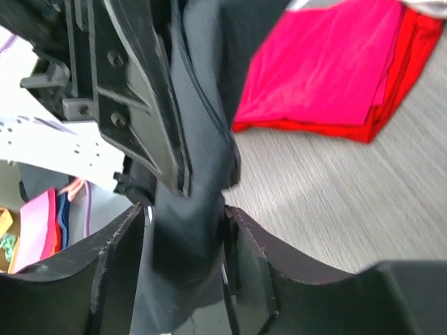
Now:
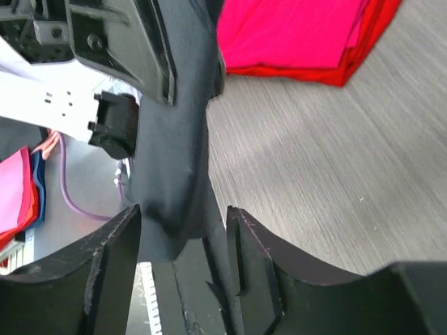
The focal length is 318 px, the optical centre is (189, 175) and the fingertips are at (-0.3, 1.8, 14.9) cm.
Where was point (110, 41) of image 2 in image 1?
[132, 121]
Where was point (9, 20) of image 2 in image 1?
[44, 87]
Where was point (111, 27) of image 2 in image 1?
[133, 111]
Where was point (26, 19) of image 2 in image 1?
[59, 86]
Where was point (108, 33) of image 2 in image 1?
[130, 114]
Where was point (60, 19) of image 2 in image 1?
[88, 96]
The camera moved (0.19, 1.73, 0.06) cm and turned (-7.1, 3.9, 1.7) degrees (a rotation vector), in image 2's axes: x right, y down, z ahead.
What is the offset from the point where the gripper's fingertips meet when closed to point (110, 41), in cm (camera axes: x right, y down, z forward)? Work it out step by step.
Match in image 1: (132, 121)
Lens distortion: small
Without the rotation = (132, 121) rotated by (7.1, -3.9, -1.7) degrees = (105, 80)
Parallax in y = 80 - 41 = 39 px
Pixels from centre = 80 - 175 = -95 px
Depth = (focal length * move down - pixels from centre * move ahead) / parallax = (318 * 1.73 - (-95) * 0.06) / 39 = (550.14 - (-5.7)) / 39 = 555.84 / 39 = 14.3 cm
Right of the camera = (x - centre x) * depth / focal length = (110 - 189) * 14.3 / 318 = -3.6 cm
Down from the camera = (y - centre y) * depth / focal length = (41 - 175) * 14.3 / 318 = -6.0 cm
Offset = (right, down, depth) - fingertips = (-3.6, -6.0, 14.3) - (-0.3, 1.8, 14.9) = (-3.3, -7.8, -0.6) cm
Would the fingertips close on that exact spot? no
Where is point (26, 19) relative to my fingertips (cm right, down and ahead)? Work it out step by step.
Match in image 1: (59, 86)
Lens distortion: small, but the shift is too small to rely on once the turn is undone
Depth ≈ 24.5 cm
Right of the camera ≈ -12.8 cm
Down from the camera ≈ -12.2 cm
Offset = (right, down, depth) - fingertips = (-12.8, -12.2, 24.5) - (-0.3, 1.8, 14.9) = (-12.5, -14.0, 9.6) cm
Would the fingertips close on that exact spot? no
